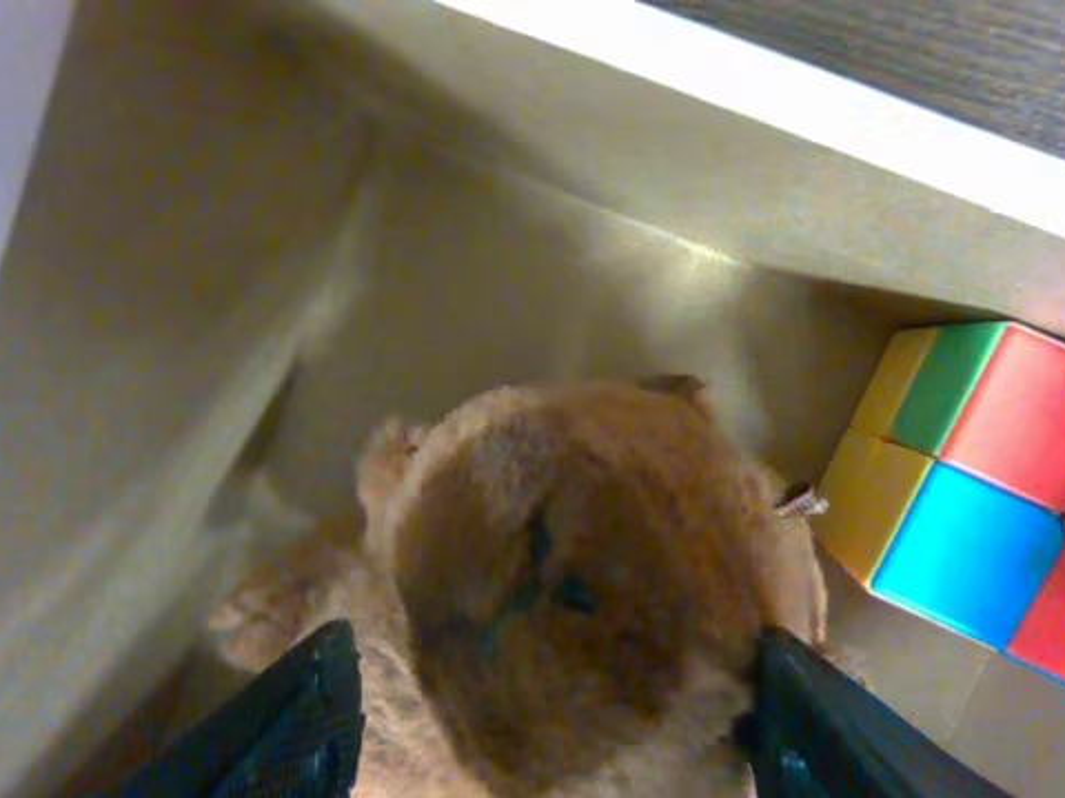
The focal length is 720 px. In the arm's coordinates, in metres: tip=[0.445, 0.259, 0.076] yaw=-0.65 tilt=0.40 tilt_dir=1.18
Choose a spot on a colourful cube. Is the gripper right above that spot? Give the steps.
Colourful cube: pixel (975, 546)
Spot straight below the gripper: (555, 660)
Gap right in the picture ≈ 0.066 m
Gap up in the picture ≈ 0.010 m
Picture right, in the arm's axes = (cos(yaw), sin(yaw)) = (cos(-0.65), sin(-0.65)) = (0.796, -0.605)
Picture up, in the arm's axes = (-sin(yaw), cos(yaw)) = (0.605, 0.796)
Move = gap right × picture right + gap up × picture up = 0.066 × (0.796, -0.605) + 0.010 × (0.605, 0.796) = (0.059, -0.032) m
New position = tip + move = (0.445, 0.259) + (0.059, -0.032) = (0.504, 0.227) m
Length of the move = √(0.059² + (-0.032)²) = 0.067 m
Lined up (within 0.02 m)? 0.067 ≥ 0.02, so no
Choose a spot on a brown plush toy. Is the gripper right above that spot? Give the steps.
Brown plush toy: pixel (571, 575)
Spot straight below the gripper: (555, 660)
Gap right in the picture ≈ 0.002 m
Gap up in the picture ≈ 0.012 m
Picture right, in the arm's axes = (cos(yaw), sin(yaw)) = (cos(-0.65), sin(-0.65)) = (0.796, -0.605)
Picture up, in the arm's axes = (-sin(yaw), cos(yaw)) = (0.605, 0.796)
Move = gap right × picture right + gap up × picture up = 0.002 × (0.796, -0.605) + 0.012 × (0.605, 0.796) = (0.009, 0.008) m
New position = tip + move = (0.445, 0.259) + (0.009, 0.008) = (0.454, 0.267) m
Length of the move = √(0.009² + 0.008²) = 0.012 m
Lined up (within 0.02 m)? 0.012 < 0.02, so yes
